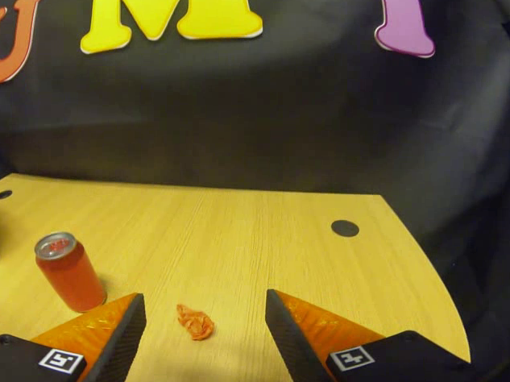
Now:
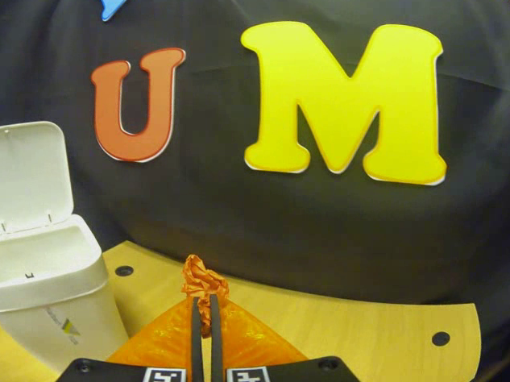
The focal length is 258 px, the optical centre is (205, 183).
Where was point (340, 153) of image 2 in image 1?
[155, 23]
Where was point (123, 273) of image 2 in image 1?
[3, 196]
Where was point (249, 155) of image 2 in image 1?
[84, 43]
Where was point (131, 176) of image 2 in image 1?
[1, 96]
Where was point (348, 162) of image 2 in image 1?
[163, 29]
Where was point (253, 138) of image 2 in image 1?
[86, 30]
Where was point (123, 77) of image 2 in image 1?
[0, 20]
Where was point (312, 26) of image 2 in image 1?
out of view
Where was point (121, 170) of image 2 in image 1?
out of view
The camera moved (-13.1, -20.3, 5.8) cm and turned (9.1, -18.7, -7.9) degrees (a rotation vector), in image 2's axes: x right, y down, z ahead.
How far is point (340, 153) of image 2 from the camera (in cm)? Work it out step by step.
Match in image 1: (155, 23)
Lens distortion: too large to triangulate
Depth ~ 36.8 cm
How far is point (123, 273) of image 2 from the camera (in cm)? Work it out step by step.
Match in image 1: (3, 196)
Lens distortion: too large to triangulate
Depth ~ 62.0 cm
